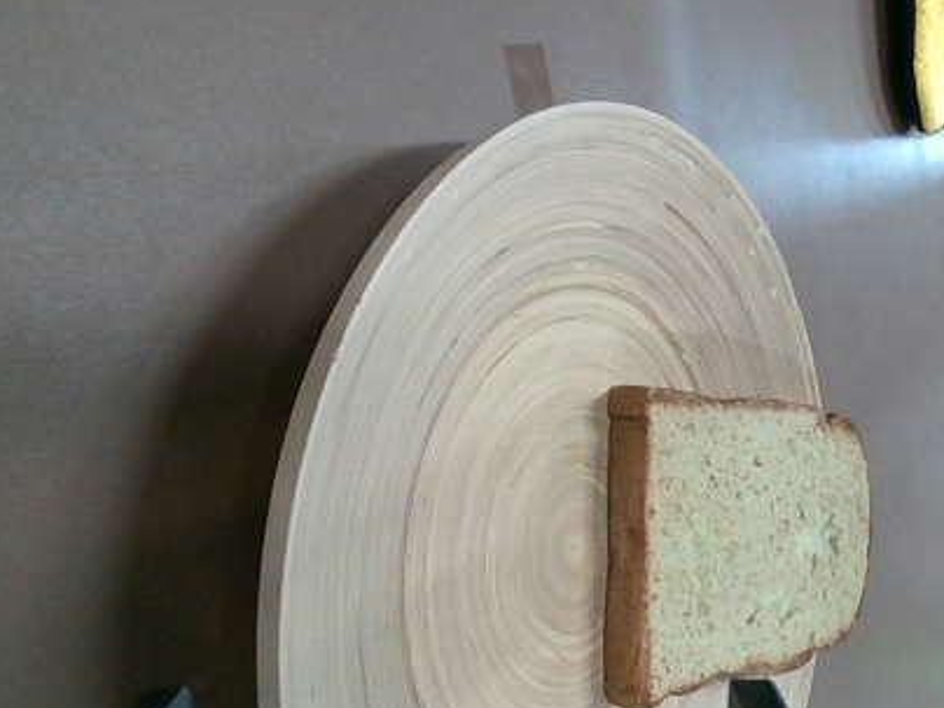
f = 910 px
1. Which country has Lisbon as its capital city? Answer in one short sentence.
Lisbon is the capital of Portugal.
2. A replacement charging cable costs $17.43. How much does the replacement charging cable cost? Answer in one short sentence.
The replacement charging cable costs $17.43.
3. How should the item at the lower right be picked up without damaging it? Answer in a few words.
Gently, with a light squeeze
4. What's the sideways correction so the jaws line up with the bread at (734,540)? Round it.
0.09 metres right.
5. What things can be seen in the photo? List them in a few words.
Bread slice, round plate, brown strip, yellow object
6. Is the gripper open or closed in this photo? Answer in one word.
Open
